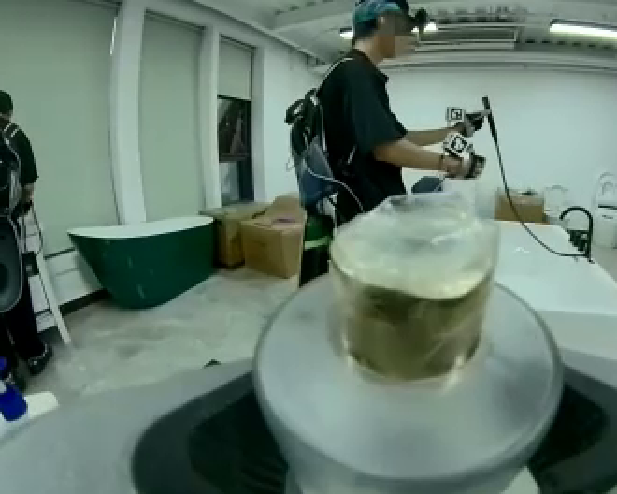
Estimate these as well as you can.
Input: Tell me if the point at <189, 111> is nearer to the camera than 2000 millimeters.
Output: No
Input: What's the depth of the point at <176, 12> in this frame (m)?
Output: Roughly 2.354 meters
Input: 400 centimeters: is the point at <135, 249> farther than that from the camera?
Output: No
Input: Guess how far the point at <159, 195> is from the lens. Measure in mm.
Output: Roughly 2874 millimeters
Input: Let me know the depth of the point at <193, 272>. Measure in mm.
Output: Roughly 2498 millimeters
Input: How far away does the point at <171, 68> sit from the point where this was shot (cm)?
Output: Roughly 264.6 centimeters
